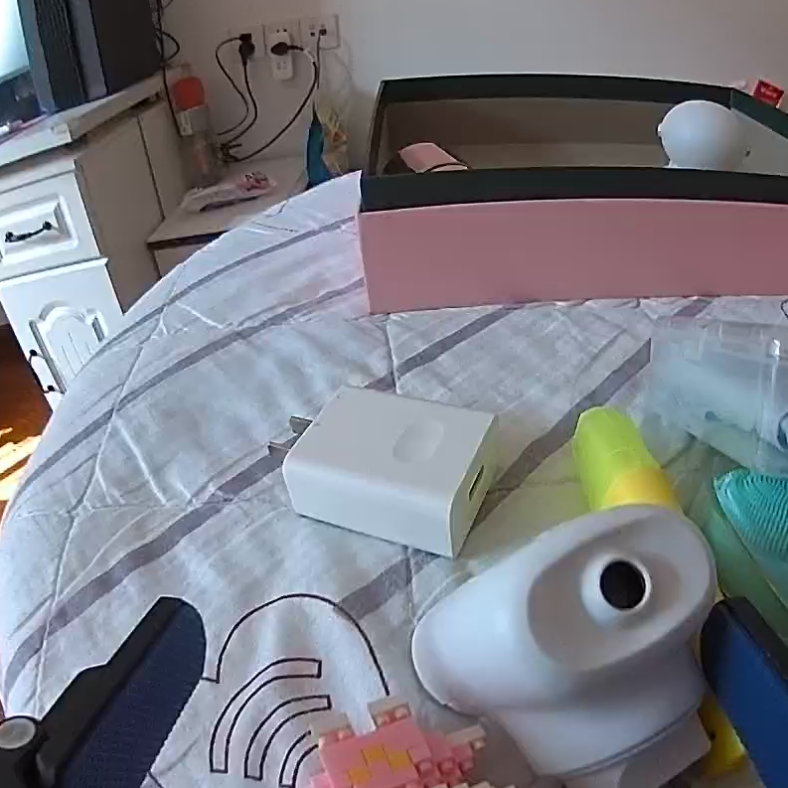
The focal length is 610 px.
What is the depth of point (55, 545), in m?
0.161
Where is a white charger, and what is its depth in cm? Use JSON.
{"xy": [394, 470], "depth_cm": 15.6}
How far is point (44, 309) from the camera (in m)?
0.985
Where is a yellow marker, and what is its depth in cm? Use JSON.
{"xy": [622, 460], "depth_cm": 15.5}
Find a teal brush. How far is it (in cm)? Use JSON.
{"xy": [781, 520], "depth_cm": 12.7}
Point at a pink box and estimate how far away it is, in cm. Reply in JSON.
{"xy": [642, 251], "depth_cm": 24.4}
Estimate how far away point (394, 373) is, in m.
0.218
